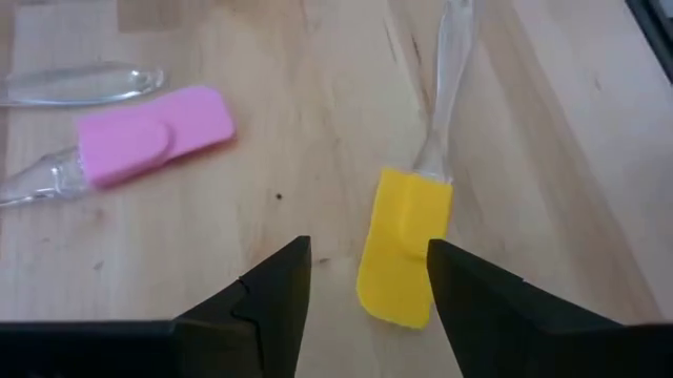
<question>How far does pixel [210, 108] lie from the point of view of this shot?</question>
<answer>5.9 inches</answer>
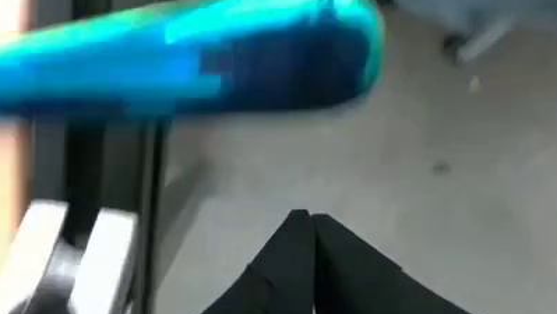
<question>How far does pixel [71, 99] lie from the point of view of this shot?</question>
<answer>3.3 inches</answer>
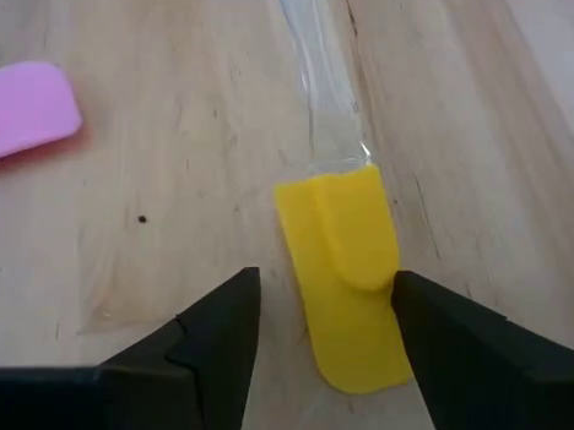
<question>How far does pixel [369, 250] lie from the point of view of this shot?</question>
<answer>4.1 inches</answer>
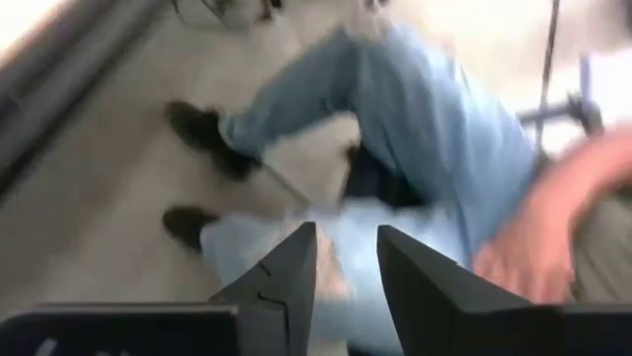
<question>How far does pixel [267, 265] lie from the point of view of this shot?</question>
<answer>2.9 inches</answer>
